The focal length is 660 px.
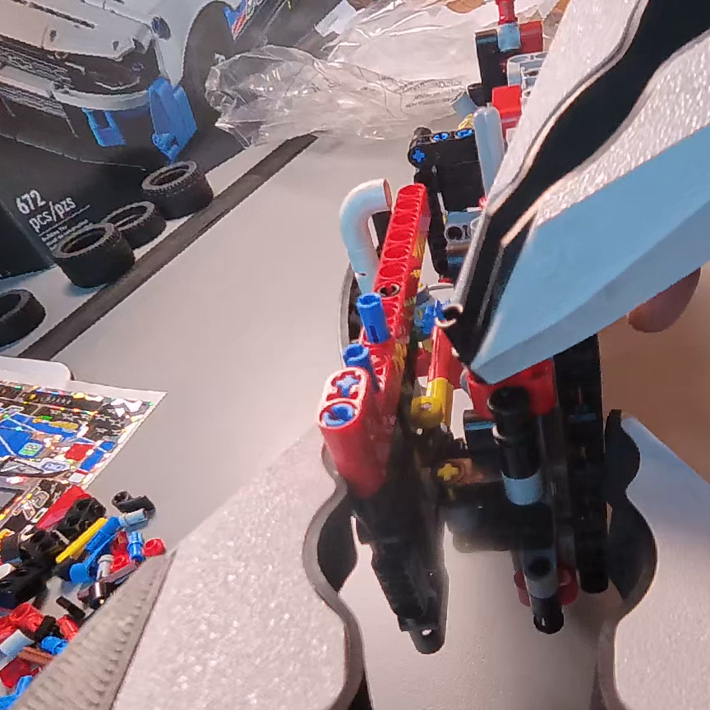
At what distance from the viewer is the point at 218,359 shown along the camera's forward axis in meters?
0.363

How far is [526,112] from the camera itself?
0.113 m

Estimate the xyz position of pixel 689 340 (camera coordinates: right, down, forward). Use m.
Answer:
(0.135, -0.005, 0.252)

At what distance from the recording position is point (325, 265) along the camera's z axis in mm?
404

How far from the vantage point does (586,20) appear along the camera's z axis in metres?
0.112

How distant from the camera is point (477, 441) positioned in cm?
12.3

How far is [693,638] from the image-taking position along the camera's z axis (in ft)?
0.225

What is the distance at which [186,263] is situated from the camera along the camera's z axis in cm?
46.7

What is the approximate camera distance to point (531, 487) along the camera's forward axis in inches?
4.68

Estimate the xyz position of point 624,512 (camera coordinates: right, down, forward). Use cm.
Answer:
(4.2, 2.5, 9.4)

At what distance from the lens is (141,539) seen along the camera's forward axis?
268mm
